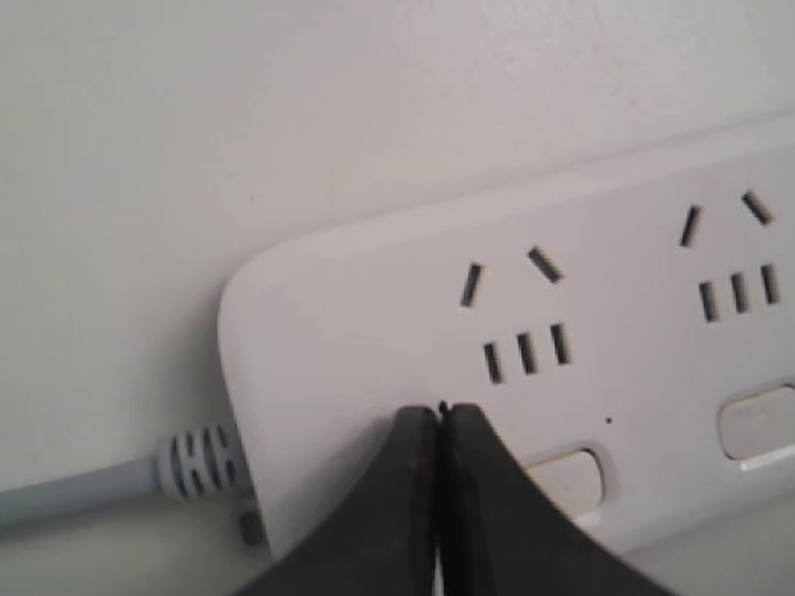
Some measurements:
Depth-wise, along the approach, the power strip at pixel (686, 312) lies in front of the fingers by 1.0 inches.
To line up with the power strip, the gripper must shift right.
The gripper-frame vertical offset from the gripper line to the power strip comes out to 0.8 inches up.
